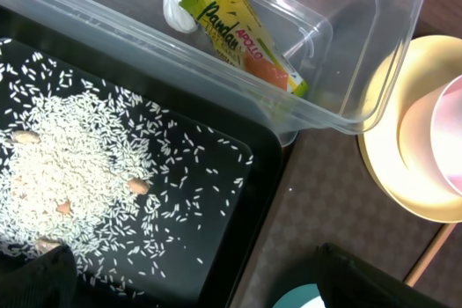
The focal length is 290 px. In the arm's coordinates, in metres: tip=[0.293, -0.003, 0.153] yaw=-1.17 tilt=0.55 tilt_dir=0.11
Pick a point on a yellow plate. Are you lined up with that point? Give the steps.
Yellow plate: at (438, 60)
Going straight down, the gripper lands at: (159, 208)
Error right in the picture ≈ 0.280 m
Error up in the picture ≈ 0.151 m
Picture right, in the arm's axes = (cos(yaw), sin(yaw)) = (cos(-1.17), sin(-1.17)) = (0.390, -0.921)
Picture up, in the arm's axes = (-sin(yaw), cos(yaw)) = (0.921, 0.390)
Move = error right × picture right + error up × picture up = 0.280 × (0.390, -0.921) + 0.151 × (0.921, 0.390) = (0.248, -0.199) m
Goal = tip + move = (0.293, -0.003) + (0.248, -0.199) = (0.541, -0.202) m
Length of the move = √(0.248² + (-0.199)²) = 0.318 m
Lined up (within 0.02 m)? 0.318 ≥ 0.02, so no
